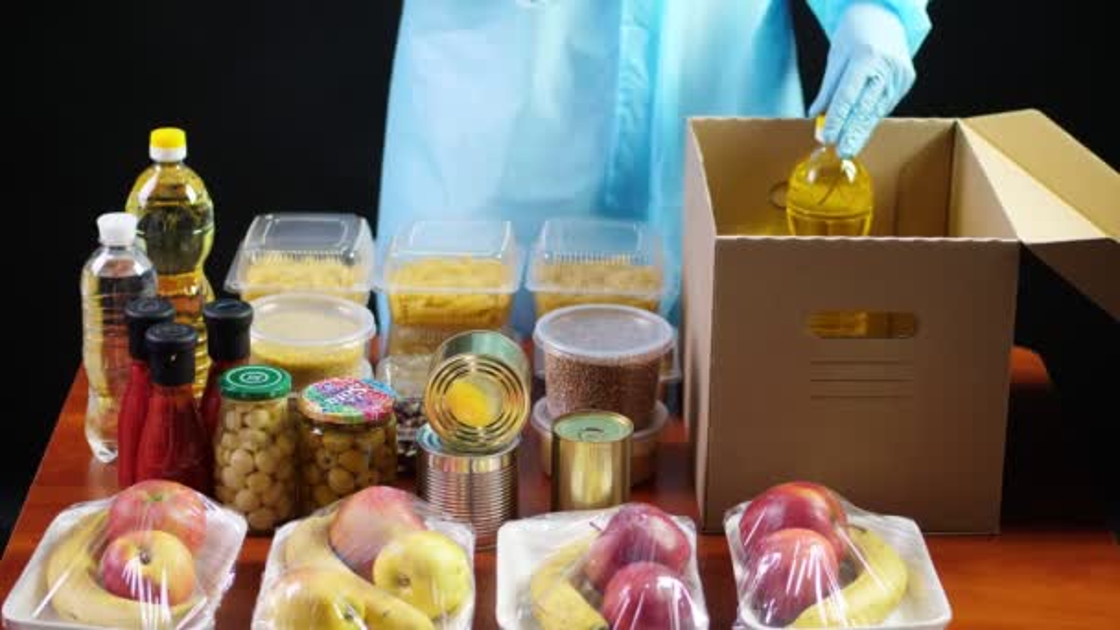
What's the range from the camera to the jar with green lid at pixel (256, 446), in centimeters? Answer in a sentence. The distance from the camera to the jar with green lid at pixel (256, 446) is 213.5 cm.
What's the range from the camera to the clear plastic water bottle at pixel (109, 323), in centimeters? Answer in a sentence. The distance from the camera to the clear plastic water bottle at pixel (109, 323) is 226.1 cm.
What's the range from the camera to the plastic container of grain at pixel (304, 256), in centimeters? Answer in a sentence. The distance from the camera to the plastic container of grain at pixel (304, 256) is 244.5 cm.
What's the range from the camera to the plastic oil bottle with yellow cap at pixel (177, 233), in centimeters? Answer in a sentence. The distance from the camera to the plastic oil bottle with yellow cap at pixel (177, 233) is 232.7 cm.
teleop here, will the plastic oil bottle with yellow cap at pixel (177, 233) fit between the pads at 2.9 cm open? No.
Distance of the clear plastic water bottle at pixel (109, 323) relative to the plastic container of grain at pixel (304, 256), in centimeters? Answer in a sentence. The distance from the plastic container of grain at pixel (304, 256) to the clear plastic water bottle at pixel (109, 323) is 24.7 cm.
